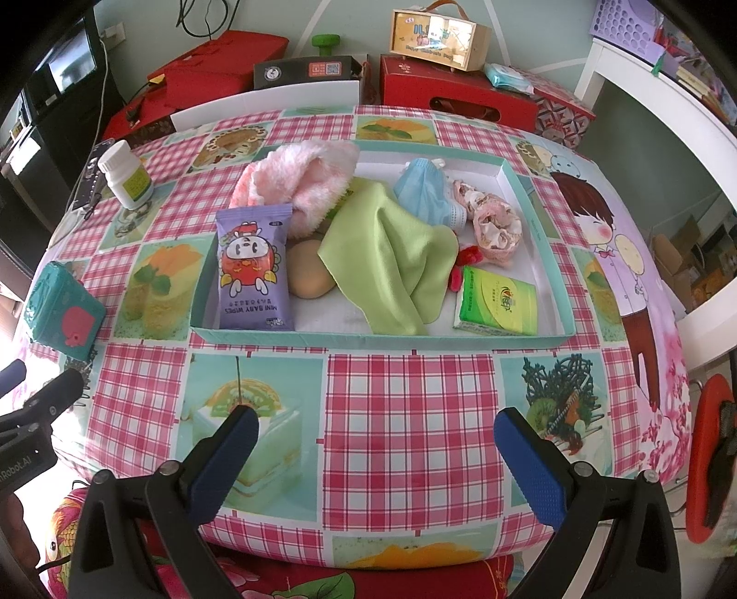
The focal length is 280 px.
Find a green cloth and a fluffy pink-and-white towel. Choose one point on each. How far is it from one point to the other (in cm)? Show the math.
Green cloth: pixel (387, 261), depth ≈ 18.8 cm
Fluffy pink-and-white towel: pixel (311, 173), depth ≈ 18.6 cm
Difference in the image plane ≈ 8.9 cm
Depth difference = 18.8 - 18.6 = 0.2 cm
Straight-line distance = √(difference in the image plane² + depth difference²) = √(8.9² + 0.2²) = 8.9 cm
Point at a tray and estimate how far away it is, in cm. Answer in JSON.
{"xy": [328, 321], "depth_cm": 20.9}
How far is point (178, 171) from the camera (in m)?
0.305
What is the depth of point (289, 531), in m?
0.145
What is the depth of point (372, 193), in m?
0.200
